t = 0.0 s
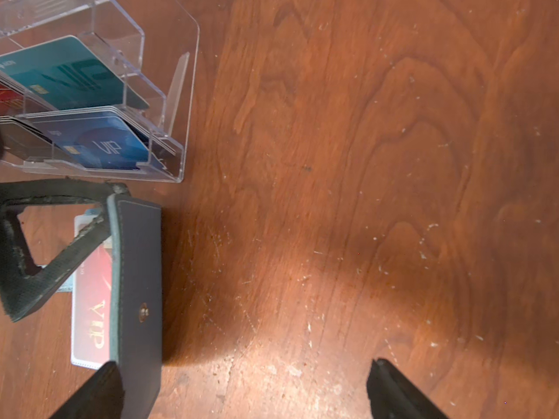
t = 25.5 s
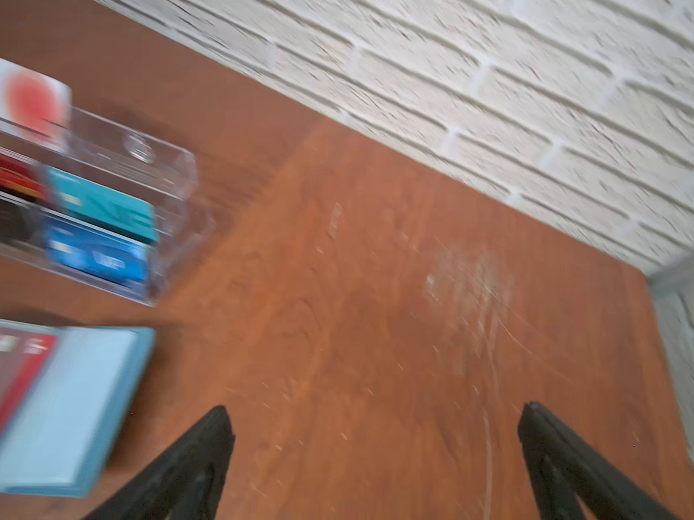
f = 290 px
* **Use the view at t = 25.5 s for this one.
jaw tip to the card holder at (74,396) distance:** 25 cm
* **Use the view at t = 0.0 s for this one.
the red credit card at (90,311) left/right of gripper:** Left
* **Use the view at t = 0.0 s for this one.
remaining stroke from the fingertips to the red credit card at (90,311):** 9 cm
